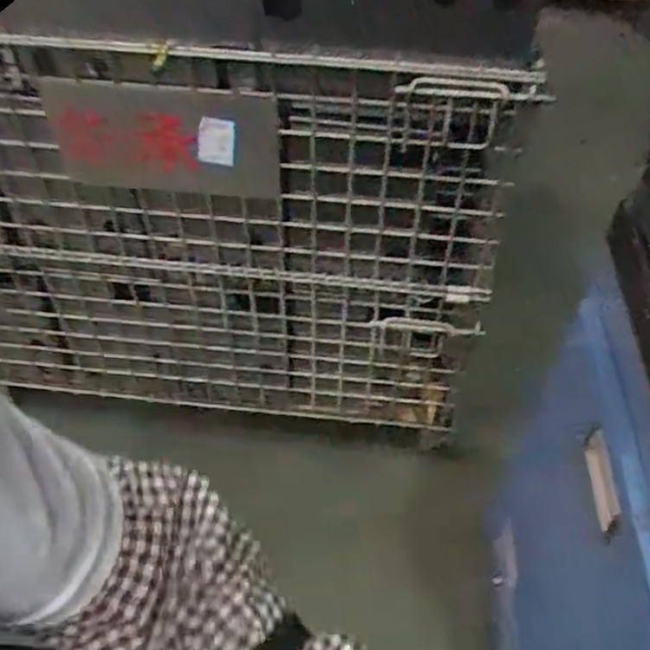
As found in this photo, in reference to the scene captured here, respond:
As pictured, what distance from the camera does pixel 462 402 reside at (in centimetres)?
117.7

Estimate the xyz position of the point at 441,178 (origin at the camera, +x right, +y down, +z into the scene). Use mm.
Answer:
(153, -192, 876)

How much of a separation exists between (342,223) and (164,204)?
250mm

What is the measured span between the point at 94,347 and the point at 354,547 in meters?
0.58

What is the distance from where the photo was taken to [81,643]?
330 millimetres

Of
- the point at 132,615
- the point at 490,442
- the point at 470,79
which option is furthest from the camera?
the point at 490,442

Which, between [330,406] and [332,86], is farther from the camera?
[330,406]

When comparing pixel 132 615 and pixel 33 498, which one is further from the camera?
pixel 132 615

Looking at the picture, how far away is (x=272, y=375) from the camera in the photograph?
1.19 m

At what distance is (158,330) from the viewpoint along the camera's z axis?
1134 mm

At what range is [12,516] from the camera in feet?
0.86

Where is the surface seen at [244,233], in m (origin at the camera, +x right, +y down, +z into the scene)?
(-0.115, -0.131, 0.952)

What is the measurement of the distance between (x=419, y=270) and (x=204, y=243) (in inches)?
12.49

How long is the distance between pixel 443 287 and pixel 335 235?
18.0cm

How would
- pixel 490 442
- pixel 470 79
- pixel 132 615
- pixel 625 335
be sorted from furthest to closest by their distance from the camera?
1. pixel 490 442
2. pixel 625 335
3. pixel 470 79
4. pixel 132 615

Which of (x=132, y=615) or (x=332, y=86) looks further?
(x=332, y=86)

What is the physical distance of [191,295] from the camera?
3.475 feet

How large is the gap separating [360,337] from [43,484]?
32.39 inches

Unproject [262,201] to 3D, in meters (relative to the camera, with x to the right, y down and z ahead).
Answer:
(-0.086, -0.168, 0.908)

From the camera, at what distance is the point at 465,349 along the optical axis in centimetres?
107.8

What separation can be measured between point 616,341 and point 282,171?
0.55m

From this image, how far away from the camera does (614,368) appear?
1.03 m

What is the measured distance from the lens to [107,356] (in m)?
1.19
